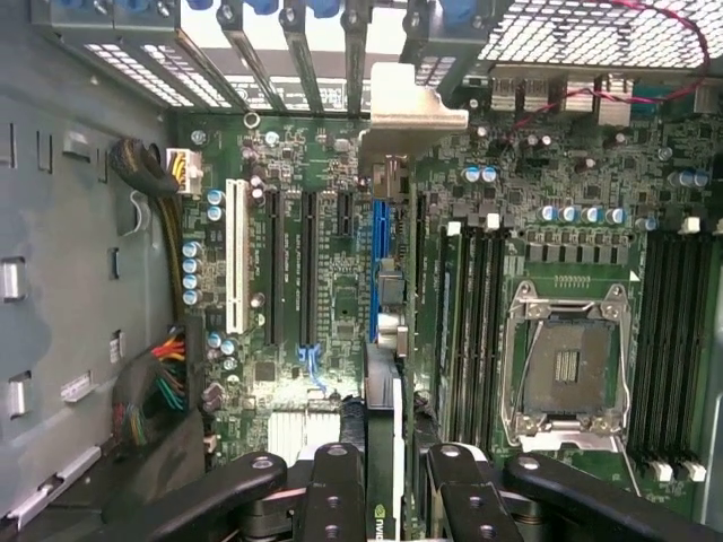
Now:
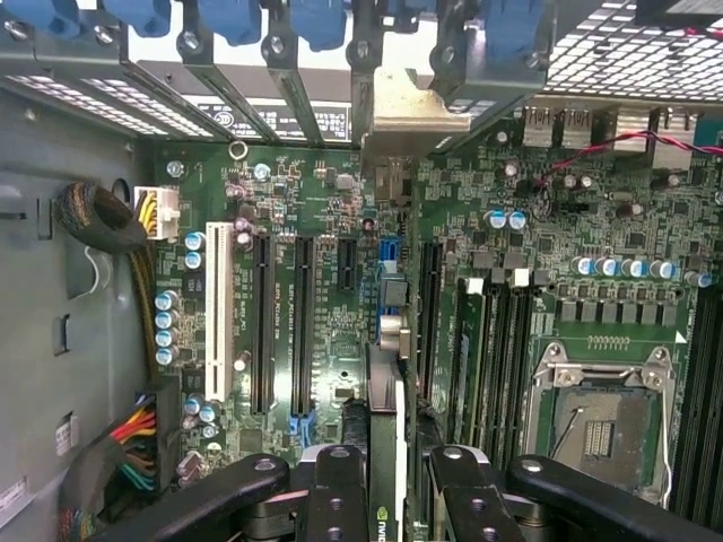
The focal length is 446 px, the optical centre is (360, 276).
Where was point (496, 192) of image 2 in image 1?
[471, 152]
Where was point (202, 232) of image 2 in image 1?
[222, 190]
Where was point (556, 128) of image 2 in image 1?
[519, 95]
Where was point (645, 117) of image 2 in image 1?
[591, 83]
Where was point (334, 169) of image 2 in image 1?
[333, 135]
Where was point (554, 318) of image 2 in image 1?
[524, 261]
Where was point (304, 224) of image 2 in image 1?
[308, 182]
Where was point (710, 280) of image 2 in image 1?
[655, 224]
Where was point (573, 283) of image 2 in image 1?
[539, 230]
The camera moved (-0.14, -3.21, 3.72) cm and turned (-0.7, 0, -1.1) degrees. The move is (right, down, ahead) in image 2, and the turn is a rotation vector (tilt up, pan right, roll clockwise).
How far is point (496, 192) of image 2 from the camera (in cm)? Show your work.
Match in image 1: (471, 152)
Lens distortion: small
Corrected for the turn = (471, 152) rotated by (0.7, 0, 1.1) degrees = (474, 148)
Disparity in y = 148 − 192 = -44 px
Pixels from centre = 148 − 276 = -128 px
Depth = (focal length × move down − pixels from centre × move ahead) / disparity = (446 × (-3.21) − (-128) × 3.72) / (-44) = (-1431.66 − (-476.16)) / (-44) = -955.5 / (-44) = 21.7 cm
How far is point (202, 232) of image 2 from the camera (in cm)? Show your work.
Match in image 1: (222, 190)
Lens distortion: small
Corrected for the turn = (222, 190) rotated by (0.7, 0, 1.1) degrees = (223, 182)
Disparity in y = 182 − 232 = -50 px
Pixels from centre = 182 − 276 = -94 px
Depth = (focal length × move down − pixels from centre × move ahead) / disparity = (446 × (-3.21) − (-94) × 3.72) / (-50) = (-1431.66 − (-349.68)) / (-50) = -1081.98 / (-50) = 21.6 cm
